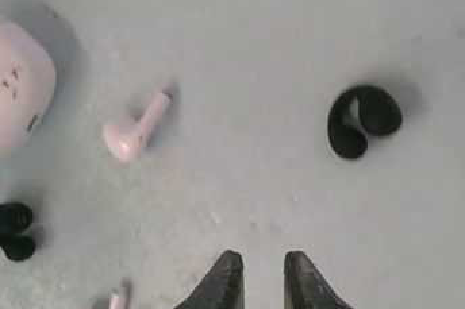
### Give your best guess for how wide the small black earbud at [376, 109] is.
Approximately 17 millimetres.

### Please tell me how long the small black earbud at [376, 109] is.
Roughly 25 millimetres.

### If I'm looking through this camera, how far away is the tiny white stemmed plastic earbud at [126, 132]?
Looks like 221 millimetres.

